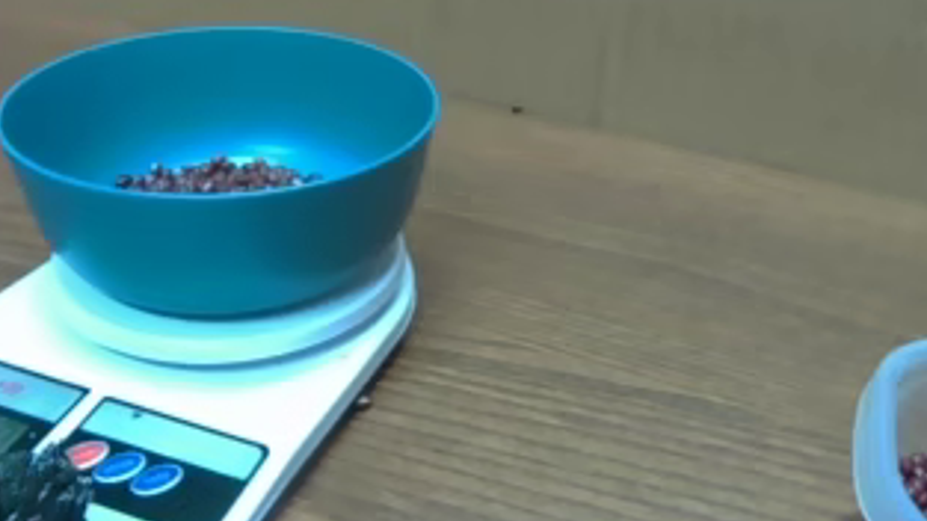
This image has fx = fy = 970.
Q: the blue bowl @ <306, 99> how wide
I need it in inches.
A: about 5.5 inches
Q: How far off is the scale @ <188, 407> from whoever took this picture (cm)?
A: about 34.1 centimetres
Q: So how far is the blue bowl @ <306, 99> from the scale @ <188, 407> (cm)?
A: about 17.0 centimetres
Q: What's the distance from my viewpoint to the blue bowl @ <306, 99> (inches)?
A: about 18.3 inches
